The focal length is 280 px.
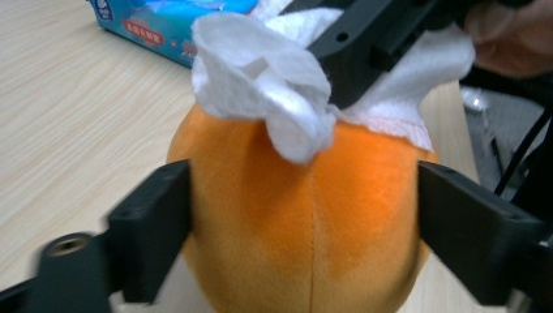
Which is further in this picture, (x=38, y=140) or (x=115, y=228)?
(x=38, y=140)

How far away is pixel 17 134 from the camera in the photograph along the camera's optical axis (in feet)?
0.72

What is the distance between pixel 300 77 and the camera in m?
0.06

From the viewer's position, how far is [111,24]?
31.5cm

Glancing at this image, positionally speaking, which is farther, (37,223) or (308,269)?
(37,223)

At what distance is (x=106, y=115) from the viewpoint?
241mm

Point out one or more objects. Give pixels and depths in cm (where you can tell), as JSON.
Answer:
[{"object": "orange fruit", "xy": [294, 248], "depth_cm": 7.2}, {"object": "white tissue", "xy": [261, 72]}]

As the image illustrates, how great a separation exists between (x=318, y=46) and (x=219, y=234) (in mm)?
54

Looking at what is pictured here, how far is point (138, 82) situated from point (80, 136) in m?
0.08

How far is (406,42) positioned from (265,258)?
6.8cm

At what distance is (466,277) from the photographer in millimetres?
70

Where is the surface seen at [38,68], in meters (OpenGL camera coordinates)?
(-0.236, 0.088, -0.278)

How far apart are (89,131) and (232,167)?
207mm

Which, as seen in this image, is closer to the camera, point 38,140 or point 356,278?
point 356,278

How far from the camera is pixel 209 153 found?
8.1 cm

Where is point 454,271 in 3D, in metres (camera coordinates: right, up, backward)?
(0.047, -0.030, -0.073)

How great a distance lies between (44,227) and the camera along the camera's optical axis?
0.17 metres

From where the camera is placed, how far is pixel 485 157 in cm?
120.4
